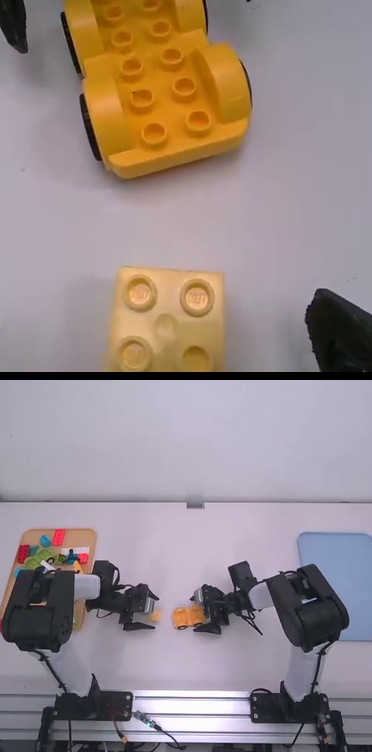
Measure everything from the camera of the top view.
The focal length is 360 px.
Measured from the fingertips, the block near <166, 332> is 0.8 cm away.
